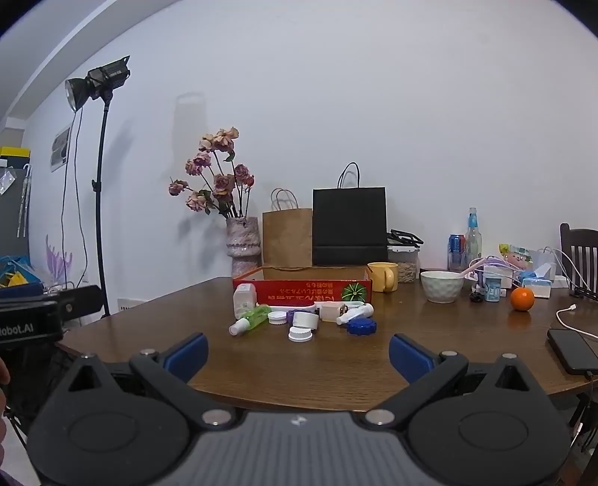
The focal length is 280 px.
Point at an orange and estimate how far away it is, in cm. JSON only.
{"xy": [522, 299], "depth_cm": 49.2}
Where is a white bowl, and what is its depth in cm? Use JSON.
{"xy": [441, 286], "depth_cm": 61.8}
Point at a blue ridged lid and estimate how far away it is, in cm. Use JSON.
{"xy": [361, 326], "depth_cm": 47.5}
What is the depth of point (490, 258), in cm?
73.9
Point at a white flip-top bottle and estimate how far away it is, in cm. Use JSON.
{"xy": [244, 299], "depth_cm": 57.2}
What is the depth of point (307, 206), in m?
1.063
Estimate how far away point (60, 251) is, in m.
1.546
